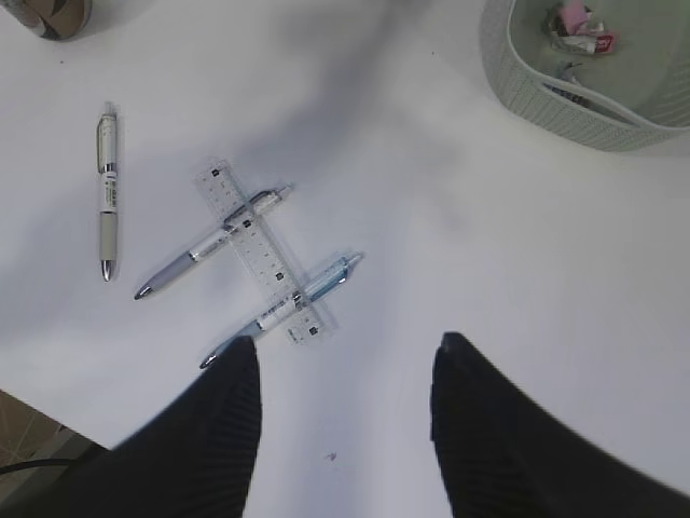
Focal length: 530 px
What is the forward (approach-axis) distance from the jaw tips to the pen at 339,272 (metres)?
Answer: About 0.266 meters
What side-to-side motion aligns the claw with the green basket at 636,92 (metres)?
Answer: 0.247 meters to the right
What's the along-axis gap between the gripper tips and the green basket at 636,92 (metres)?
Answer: About 0.339 meters
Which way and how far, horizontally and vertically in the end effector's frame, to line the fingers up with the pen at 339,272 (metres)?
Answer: 0.002 meters to the right; 0.122 meters down
